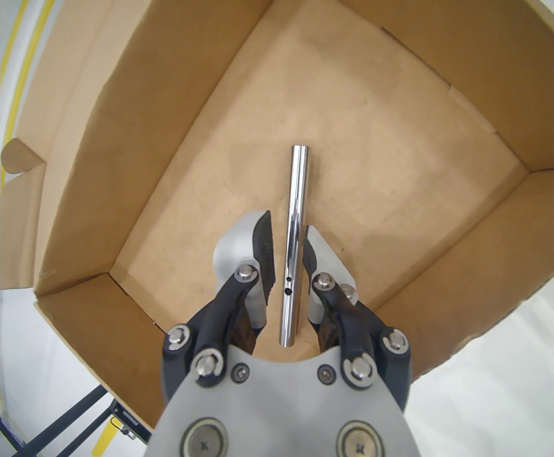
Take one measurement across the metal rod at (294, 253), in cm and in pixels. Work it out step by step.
True size ~ 14.9 cm
Endpoints: (288, 347), (301, 145)
Apparent size = sqrt((301 - 288)**2 + (347 - 145)**2) = 202 px
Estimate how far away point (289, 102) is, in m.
0.14
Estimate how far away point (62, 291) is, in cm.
16.2
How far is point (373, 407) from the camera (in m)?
0.05
